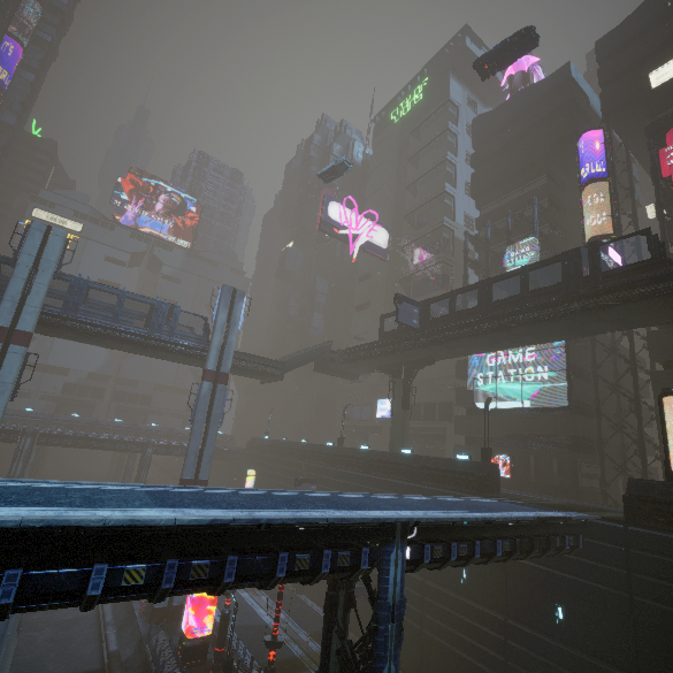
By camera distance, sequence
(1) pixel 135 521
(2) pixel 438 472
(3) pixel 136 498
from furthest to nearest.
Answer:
(2) pixel 438 472 > (3) pixel 136 498 > (1) pixel 135 521

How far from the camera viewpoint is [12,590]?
6424mm

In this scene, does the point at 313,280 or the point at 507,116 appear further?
the point at 313,280

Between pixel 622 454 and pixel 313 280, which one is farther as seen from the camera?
pixel 313 280

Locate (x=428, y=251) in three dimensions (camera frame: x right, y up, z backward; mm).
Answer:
(14248, 13092, -57018)

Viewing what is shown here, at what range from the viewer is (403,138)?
70.4 m

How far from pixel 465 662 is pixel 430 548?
1536 cm

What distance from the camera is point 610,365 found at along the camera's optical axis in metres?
34.6

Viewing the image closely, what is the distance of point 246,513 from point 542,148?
4488cm

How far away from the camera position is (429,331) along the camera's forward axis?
30555 millimetres

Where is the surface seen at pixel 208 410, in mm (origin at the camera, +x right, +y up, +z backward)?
(-10863, -6303, -31359)

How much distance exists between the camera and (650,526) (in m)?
16.2

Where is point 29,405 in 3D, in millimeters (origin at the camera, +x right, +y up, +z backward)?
(-63049, -14253, -76036)

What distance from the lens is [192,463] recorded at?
29.9 metres

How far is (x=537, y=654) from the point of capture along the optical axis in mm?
18259

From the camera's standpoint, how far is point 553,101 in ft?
128

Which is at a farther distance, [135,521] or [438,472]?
[438,472]

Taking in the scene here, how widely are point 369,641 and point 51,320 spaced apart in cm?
2973

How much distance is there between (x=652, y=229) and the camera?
66.6 m

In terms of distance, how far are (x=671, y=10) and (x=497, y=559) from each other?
46688 millimetres

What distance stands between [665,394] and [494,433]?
58.9 ft

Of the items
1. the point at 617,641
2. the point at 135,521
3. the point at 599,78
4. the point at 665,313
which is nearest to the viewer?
the point at 135,521

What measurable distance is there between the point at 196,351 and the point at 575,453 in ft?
107
